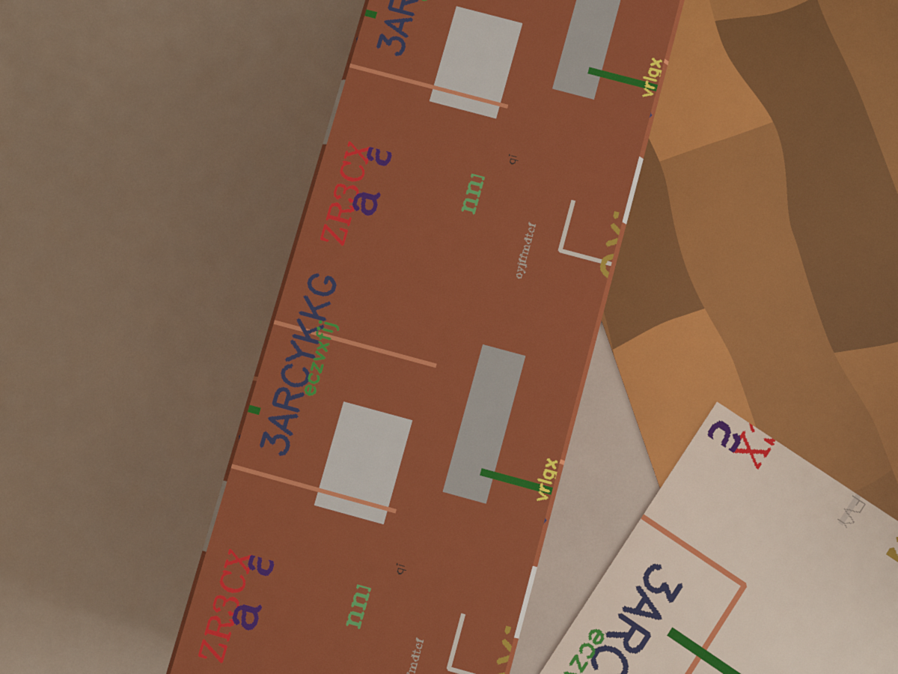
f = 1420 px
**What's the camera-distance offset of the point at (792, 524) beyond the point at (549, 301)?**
6.0 inches

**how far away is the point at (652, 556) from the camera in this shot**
15.2 inches

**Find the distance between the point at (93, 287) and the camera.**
15.8 inches

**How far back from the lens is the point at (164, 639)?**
15.2 inches

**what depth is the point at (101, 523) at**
15.4 inches

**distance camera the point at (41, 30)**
16.2 inches

